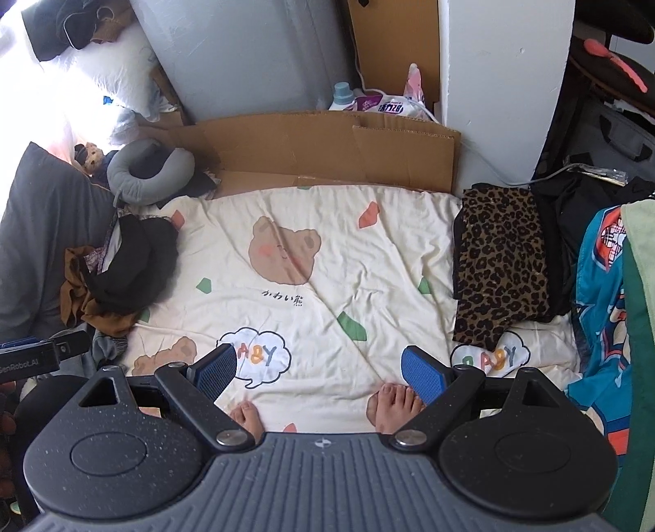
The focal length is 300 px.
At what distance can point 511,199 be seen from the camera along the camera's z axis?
0.599 metres

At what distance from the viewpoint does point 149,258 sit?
0.722 meters

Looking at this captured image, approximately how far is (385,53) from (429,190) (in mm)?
440

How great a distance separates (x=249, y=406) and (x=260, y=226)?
456mm

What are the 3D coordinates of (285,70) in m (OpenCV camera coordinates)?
(-0.099, -0.511, 0.621)

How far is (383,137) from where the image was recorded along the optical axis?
622 mm

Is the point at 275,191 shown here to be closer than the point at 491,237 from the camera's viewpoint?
No

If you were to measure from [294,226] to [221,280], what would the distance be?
23.2 cm

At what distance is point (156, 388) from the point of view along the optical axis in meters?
0.079

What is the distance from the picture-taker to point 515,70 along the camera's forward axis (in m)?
0.391

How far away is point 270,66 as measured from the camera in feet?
2.021

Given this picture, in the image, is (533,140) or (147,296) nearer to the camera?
(533,140)

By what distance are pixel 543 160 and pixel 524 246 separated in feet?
1.360

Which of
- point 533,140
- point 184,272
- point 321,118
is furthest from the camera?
point 184,272

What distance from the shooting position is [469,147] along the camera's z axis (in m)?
0.598

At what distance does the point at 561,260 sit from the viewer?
1.816 feet

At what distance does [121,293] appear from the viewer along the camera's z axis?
0.662 meters

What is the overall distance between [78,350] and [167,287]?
60.0 cm

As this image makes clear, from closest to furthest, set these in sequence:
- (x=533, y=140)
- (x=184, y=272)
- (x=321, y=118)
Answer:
(x=533, y=140) < (x=321, y=118) < (x=184, y=272)

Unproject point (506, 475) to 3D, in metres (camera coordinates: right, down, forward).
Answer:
(0.034, 0.037, 0.042)

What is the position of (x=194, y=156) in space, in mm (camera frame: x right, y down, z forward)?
(-462, -431, 946)

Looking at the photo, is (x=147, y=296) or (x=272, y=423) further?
(x=147, y=296)

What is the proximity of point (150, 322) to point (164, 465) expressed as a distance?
0.812 meters
